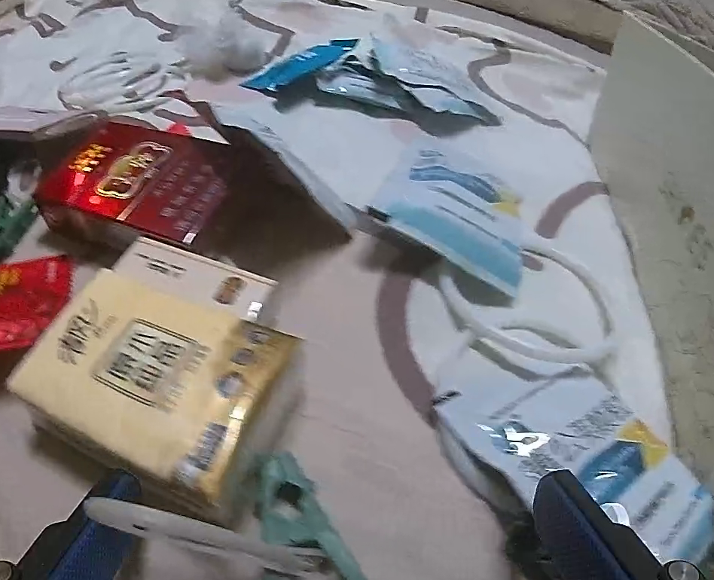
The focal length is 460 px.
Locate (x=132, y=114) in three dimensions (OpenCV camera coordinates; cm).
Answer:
(-14.2, -11.7, 26.1)

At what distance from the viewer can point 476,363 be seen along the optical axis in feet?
0.52

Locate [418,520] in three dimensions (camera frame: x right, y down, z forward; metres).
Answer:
(0.018, 0.065, 0.120)

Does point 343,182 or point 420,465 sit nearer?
point 420,465

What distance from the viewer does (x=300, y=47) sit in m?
0.34

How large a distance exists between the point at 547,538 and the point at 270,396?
7.9 cm

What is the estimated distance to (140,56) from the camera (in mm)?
325

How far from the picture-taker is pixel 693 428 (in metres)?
0.14

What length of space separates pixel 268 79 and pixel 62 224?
181 mm

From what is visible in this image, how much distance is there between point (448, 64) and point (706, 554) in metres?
0.34

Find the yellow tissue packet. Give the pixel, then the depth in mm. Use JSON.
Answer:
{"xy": [157, 380], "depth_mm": 111}

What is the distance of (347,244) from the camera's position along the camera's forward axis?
19.3 centimetres

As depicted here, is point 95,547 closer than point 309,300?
Yes

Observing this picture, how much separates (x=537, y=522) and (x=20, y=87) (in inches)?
17.00

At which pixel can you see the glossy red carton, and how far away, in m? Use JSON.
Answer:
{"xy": [141, 184], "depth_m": 0.165}

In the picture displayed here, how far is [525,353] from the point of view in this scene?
0.519 feet

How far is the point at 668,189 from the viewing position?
0.19 metres

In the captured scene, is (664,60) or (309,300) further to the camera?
(664,60)

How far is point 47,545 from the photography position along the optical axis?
0.06 m
